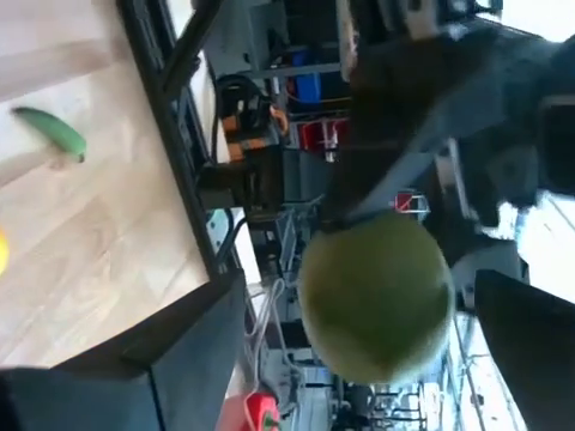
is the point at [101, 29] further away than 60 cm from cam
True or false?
false

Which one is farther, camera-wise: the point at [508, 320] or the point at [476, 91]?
point at [476, 91]

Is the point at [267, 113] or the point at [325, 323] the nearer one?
point at [325, 323]

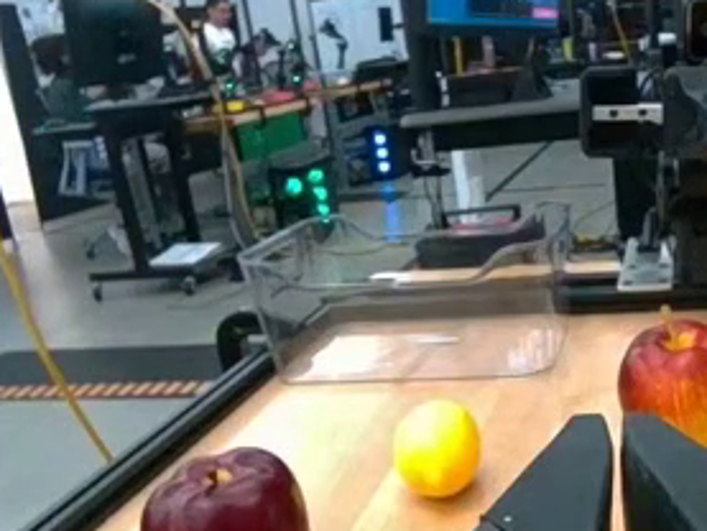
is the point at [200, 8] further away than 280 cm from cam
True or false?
true

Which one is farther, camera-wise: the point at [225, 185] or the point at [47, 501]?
point at [225, 185]

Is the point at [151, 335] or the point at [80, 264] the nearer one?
point at [151, 335]

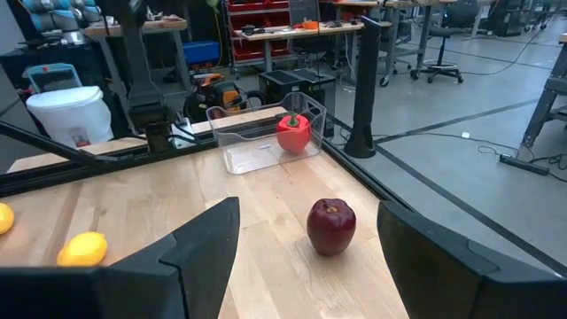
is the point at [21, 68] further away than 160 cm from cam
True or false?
true

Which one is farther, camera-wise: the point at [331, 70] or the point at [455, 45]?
point at [455, 45]

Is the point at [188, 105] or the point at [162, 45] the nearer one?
point at [188, 105]

